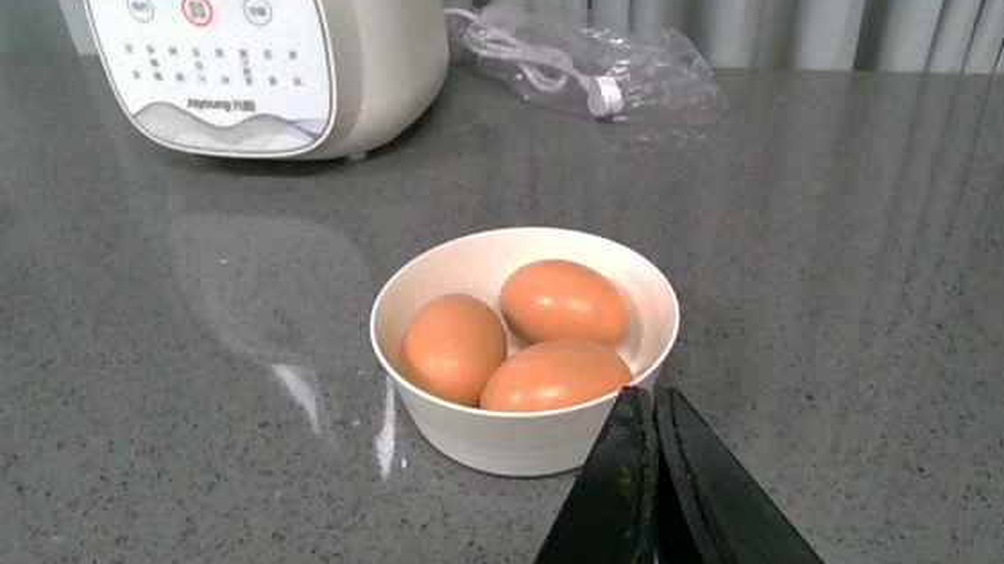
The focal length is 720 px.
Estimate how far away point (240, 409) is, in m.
0.294
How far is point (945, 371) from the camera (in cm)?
31.6
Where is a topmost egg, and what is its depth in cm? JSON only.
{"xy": [555, 299], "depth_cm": 30.0}
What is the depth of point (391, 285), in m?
0.286
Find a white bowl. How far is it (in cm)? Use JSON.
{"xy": [546, 443], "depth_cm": 24.2}
